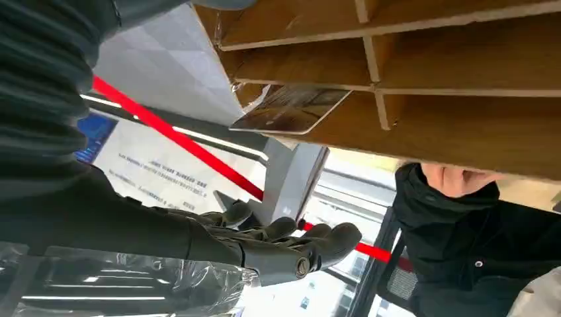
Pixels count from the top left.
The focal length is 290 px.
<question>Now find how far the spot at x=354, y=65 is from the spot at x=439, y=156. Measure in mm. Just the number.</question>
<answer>61</answer>
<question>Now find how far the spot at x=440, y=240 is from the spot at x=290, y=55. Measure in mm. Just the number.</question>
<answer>541</answer>
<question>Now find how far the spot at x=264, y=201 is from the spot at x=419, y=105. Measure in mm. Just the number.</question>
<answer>1175</answer>
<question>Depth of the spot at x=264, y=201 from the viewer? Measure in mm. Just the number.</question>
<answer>1294</answer>
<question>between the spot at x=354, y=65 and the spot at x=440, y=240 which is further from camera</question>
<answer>spot at x=440, y=240</answer>
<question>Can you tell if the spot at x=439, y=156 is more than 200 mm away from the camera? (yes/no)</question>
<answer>no</answer>
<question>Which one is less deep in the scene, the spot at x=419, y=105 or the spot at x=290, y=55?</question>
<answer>spot at x=419, y=105</answer>
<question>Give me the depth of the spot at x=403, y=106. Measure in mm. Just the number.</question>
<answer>151</answer>
